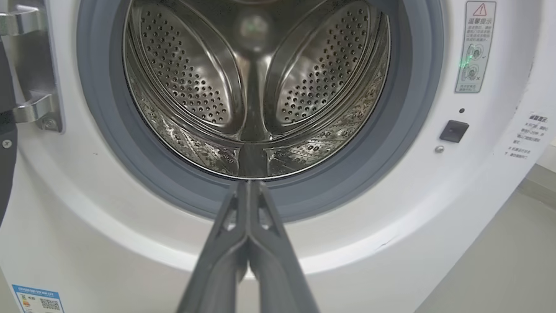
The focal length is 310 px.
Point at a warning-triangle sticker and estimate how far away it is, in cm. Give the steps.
Pixel: (476, 46)
Endpoints: (469, 92), (481, 0)
Apparent size = sqrt((481 - 469)**2 + (92 - 0)**2) = 93 px
Actual size ~ 8.1 cm
Distance from the camera = focal length * actual size / apparent size = 310 * 8.1 / 93 = 27.0 cm
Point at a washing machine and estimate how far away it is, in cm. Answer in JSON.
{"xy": [480, 204], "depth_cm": 34.6}
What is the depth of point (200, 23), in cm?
60.9
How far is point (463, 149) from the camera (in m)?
0.326
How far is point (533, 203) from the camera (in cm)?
123.8
